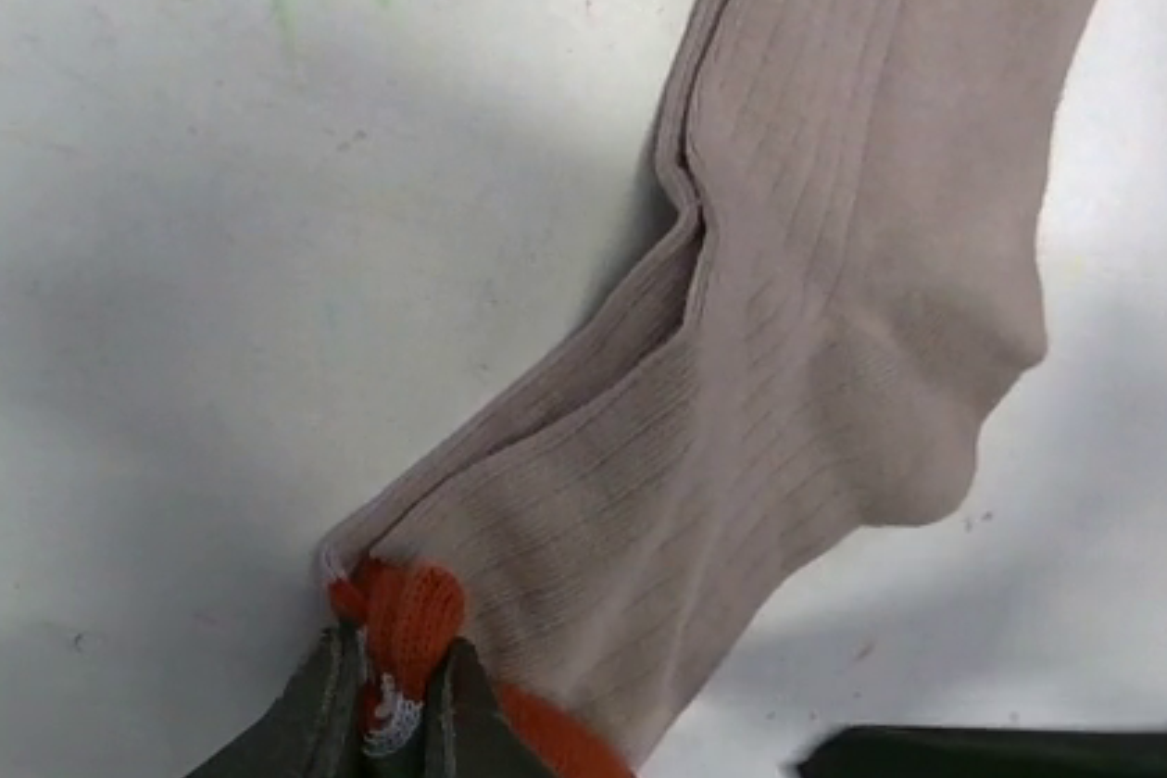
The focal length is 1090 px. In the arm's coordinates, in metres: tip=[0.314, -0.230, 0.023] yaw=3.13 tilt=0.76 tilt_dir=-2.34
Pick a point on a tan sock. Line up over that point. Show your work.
Tan sock: pixel (790, 376)
Going straight down, the gripper lands at: (357, 621)
Error right in the picture ≈ 0.084 m
Error up in the picture ≈ 0.028 m
Picture right, in the arm's axes = (cos(yaw), sin(yaw)) = (cos(3.13), sin(3.13)) = (-1.000, 0.012)
Picture up, in the arm's axes = (-sin(yaw), cos(yaw)) = (-0.012, -1.000)
Move = error right · picture right + error up · picture up = 0.084 · (-1.000, 0.012) + 0.028 · (-0.012, -1.000) = (-0.084, -0.027) m
New position = tip + move = (0.314, -0.230) + (-0.084, -0.027) = (0.230, -0.257) m
Length of the move = √((-0.084)² + (-0.027)²) = 0.088 m
Lined up already (within 0.02 m)? 0.088 ≥ 0.02, so no
